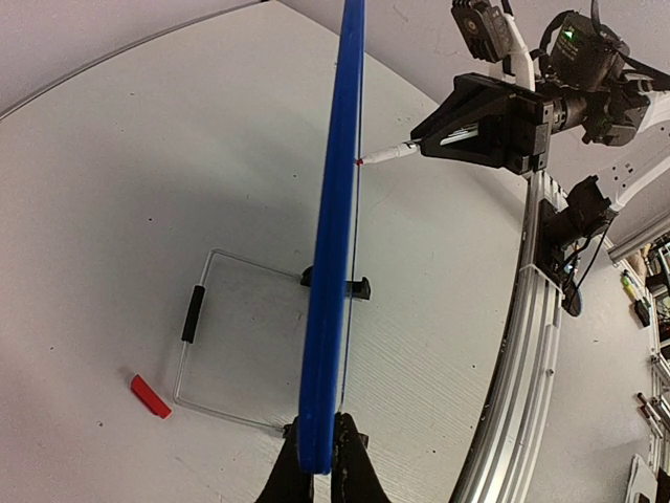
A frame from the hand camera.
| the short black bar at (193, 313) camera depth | 30cm |
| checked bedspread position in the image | no checked bedspread in view |
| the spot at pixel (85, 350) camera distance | 25cm |
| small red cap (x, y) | (150, 396) |
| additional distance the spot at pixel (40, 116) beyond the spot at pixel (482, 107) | 10cm |
